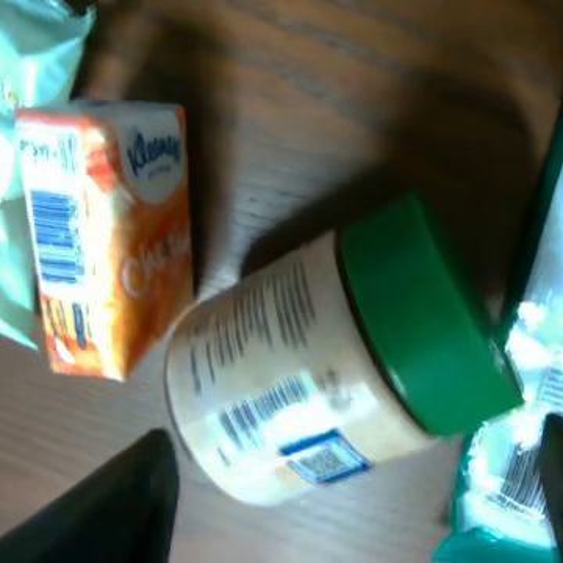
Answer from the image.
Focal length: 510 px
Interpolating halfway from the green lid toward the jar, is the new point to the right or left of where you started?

Left.

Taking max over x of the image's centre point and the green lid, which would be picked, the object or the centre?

The object.

